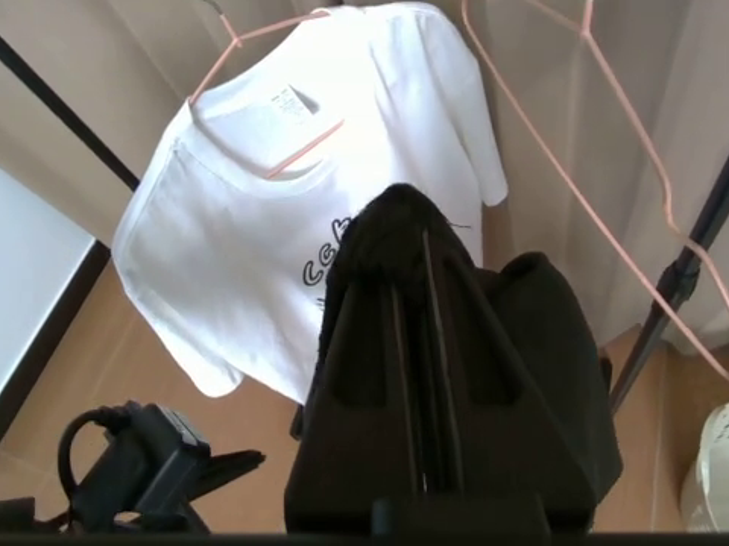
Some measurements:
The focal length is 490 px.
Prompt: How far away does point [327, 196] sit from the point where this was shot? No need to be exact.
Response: 0.57 m.

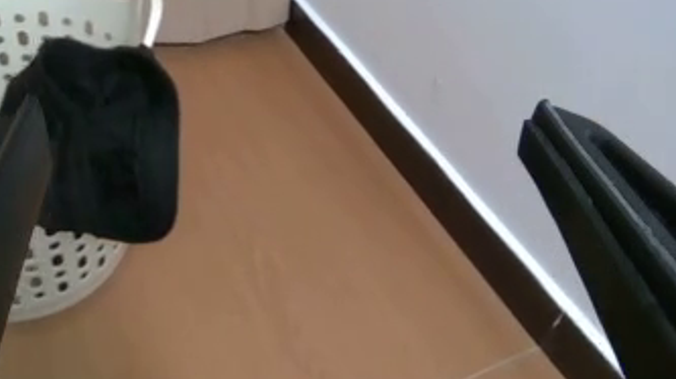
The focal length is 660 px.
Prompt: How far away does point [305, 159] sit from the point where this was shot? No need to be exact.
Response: 1.16 m.

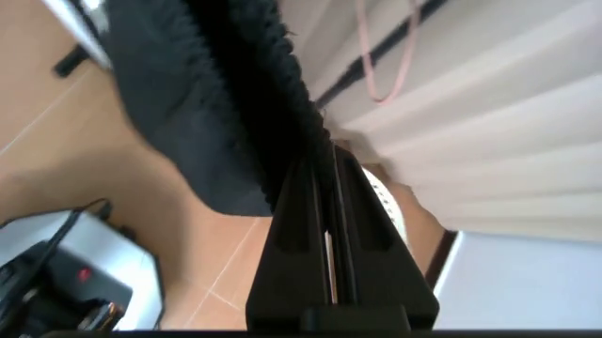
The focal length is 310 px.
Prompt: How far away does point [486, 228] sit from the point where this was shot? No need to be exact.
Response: 1.27 m.

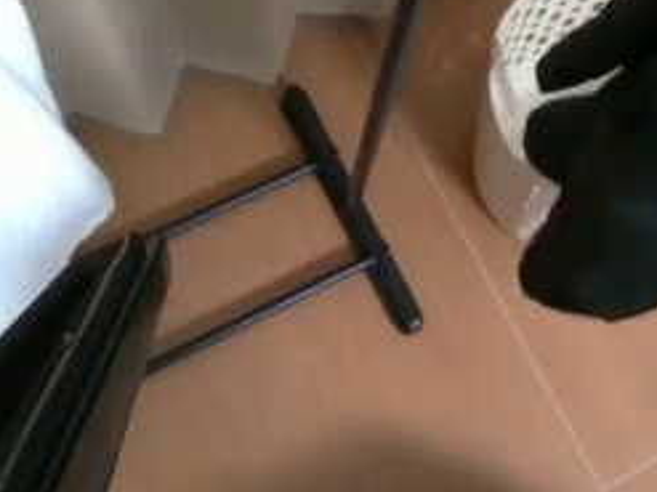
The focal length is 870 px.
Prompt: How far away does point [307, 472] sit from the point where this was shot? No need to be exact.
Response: 1.18 m.

